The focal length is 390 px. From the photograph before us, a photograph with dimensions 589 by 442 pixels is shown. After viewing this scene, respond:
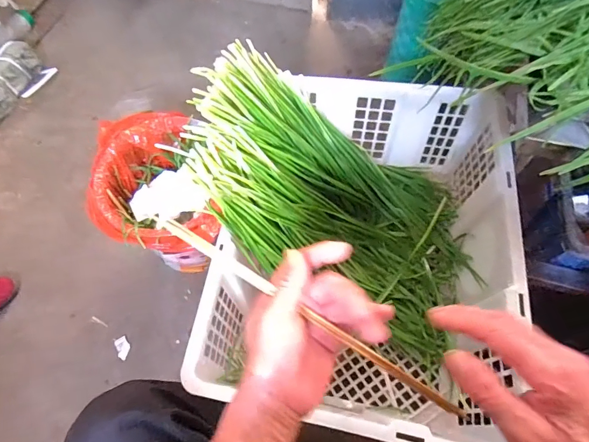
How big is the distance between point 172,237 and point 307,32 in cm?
86.7

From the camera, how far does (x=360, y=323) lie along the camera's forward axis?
0.298 meters

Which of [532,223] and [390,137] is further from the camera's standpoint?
[532,223]

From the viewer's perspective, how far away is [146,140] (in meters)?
0.744

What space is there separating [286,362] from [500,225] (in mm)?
336

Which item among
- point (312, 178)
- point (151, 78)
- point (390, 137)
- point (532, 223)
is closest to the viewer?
point (312, 178)

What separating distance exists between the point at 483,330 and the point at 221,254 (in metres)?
0.287

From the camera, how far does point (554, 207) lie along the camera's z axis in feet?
2.304

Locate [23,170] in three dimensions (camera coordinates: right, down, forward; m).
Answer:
(-0.744, -0.140, 0.999)

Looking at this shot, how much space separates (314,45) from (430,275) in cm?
87.2

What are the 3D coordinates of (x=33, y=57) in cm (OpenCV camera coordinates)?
(-80.6, -50.5, 112.7)

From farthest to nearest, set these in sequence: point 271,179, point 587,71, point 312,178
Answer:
1. point 312,178
2. point 271,179
3. point 587,71

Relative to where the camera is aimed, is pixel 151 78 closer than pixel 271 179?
No

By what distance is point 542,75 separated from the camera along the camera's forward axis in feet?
1.252

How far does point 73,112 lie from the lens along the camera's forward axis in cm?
106.9

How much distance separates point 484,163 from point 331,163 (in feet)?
0.682

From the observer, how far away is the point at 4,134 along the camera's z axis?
1.036 meters

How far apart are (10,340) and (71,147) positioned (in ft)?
1.718

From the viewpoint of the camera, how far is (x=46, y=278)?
84.6 cm

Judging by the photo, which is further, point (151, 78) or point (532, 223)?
point (151, 78)

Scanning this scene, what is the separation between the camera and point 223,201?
44.3 centimetres

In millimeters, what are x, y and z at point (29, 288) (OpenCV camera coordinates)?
(-604, 153, 830)

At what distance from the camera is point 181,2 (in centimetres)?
134.8
